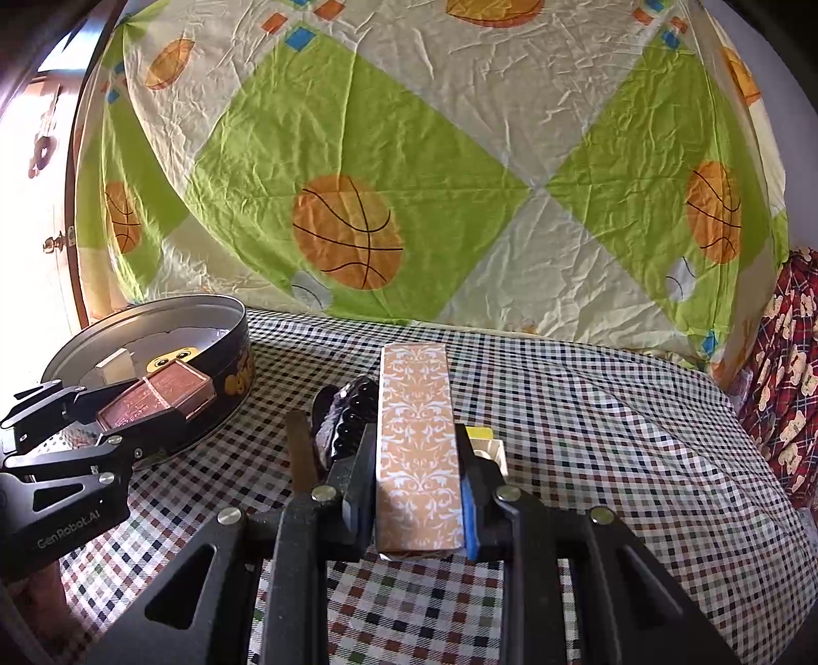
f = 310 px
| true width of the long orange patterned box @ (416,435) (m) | 0.025 |
